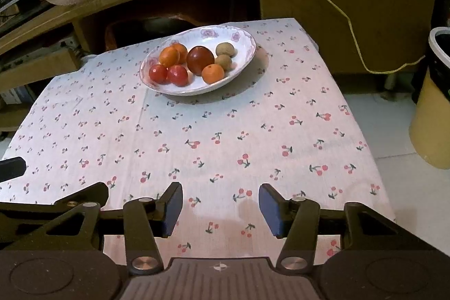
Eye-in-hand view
Question: What's the minimum gripper opening that fits around the dark red round fruit seen at (178,76)? Tell me briefly.
Answer: roughly 3.1 cm

Question: Which of the cherry-print cloth and the small orange seen at (213,73) is the camera farther from? Tell me briefly.
Answer: Probably the small orange.

